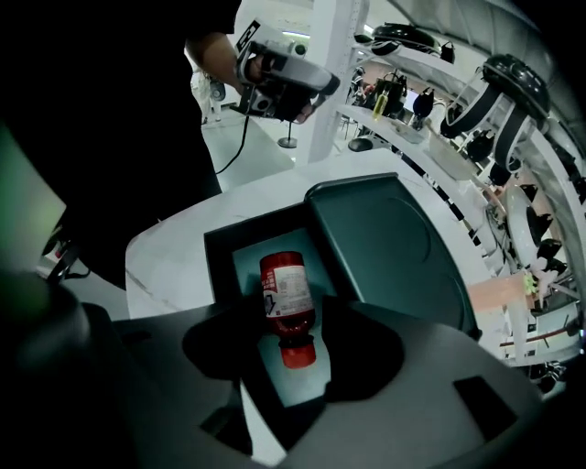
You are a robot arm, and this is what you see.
> Need to know if the spot at (x=363, y=202) is further from the camera than the small red bottle at (x=286, y=298). (Y/N)
Y.
> camera-to-spot at (x=283, y=130) minus camera-to-spot at (x=379, y=288)? Answer in a sentence.
My estimate is 90.2 in.
> Does the spot at (x=408, y=236) fall at a range of less than 3 in from the camera? (Y/N)
N.
> How far back from the lens is the spot at (x=407, y=218)? Tell me briefly.
About 5.4 in.
